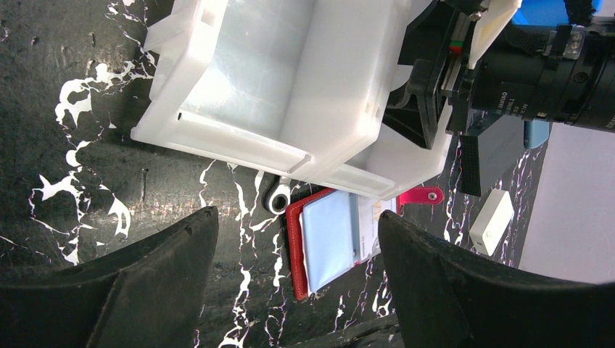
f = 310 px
Prompt: Of the spot at (171, 209) and the spot at (279, 97), is the latter farther from the camera?
Response: yes

Prompt: the depth at the spot at (414, 319)?
Response: 10.3 cm

Prompt: Give me the depth of the spot at (62, 109).
Response: 17.5 cm

Prompt: From the camera, how far is the spot at (487, 331)?
Response: 6.3 cm

Prompt: What's the distance to the spot at (20, 133) from the camera position?
Response: 16.6 cm

Prompt: camera to the spot at (110, 245) distance pls
Response: 20.2 cm

Prompt: Determine the distance from the spot at (62, 109) to the spot at (279, 97).
Response: 14.6 cm

